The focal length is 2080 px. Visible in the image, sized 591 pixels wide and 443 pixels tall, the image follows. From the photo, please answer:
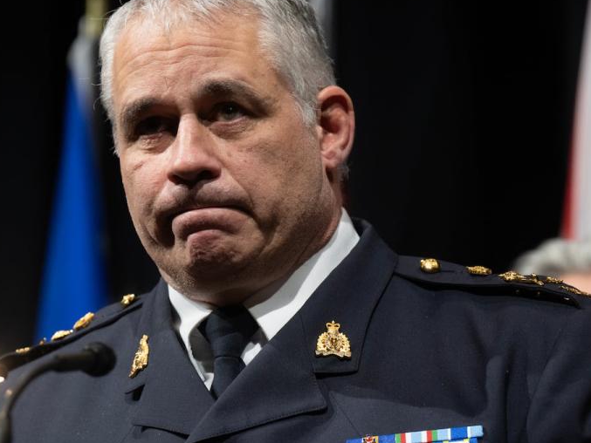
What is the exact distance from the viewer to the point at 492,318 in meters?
3.38

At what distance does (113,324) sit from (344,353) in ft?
2.90

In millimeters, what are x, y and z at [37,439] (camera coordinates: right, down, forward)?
(-451, 381, 3633)

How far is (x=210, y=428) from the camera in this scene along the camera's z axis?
3.17 meters

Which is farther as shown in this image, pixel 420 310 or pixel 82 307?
pixel 82 307

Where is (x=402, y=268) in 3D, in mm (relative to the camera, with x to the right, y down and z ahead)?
(193, 84, 3748)

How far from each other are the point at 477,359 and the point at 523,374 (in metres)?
0.11

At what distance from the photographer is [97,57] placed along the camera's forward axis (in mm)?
7859

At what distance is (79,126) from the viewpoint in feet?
26.0

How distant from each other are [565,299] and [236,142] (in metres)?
0.60

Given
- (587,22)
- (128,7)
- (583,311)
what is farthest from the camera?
(587,22)

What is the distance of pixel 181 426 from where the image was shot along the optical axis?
3.27m

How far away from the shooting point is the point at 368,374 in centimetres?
329

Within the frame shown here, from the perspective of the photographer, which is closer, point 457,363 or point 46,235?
point 457,363

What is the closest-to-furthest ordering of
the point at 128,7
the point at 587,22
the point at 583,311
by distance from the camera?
the point at 583,311, the point at 128,7, the point at 587,22

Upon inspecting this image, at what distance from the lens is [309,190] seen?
140 inches

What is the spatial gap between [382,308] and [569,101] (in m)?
3.71

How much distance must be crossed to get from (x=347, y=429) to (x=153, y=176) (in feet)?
1.99

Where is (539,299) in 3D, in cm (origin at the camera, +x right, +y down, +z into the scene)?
(40, 13, 341)

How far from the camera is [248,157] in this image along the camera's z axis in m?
3.42

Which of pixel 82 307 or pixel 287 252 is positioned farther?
pixel 82 307

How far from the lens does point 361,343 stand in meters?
3.40

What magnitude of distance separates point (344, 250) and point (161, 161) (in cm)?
45
